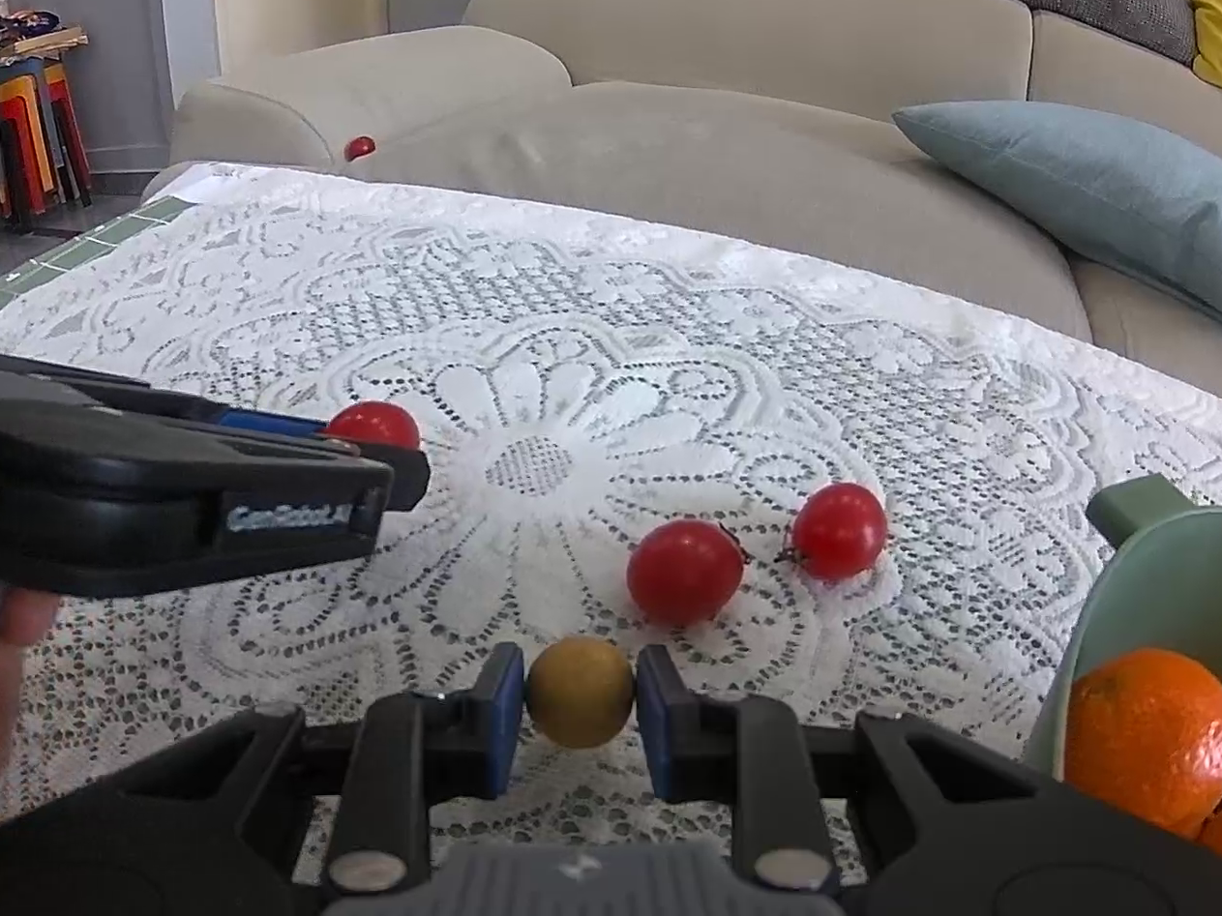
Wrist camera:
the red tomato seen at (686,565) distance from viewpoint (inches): 7.9
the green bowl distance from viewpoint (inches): 5.0
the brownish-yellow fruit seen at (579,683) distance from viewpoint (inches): 5.5
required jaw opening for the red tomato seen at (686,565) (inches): 1.3
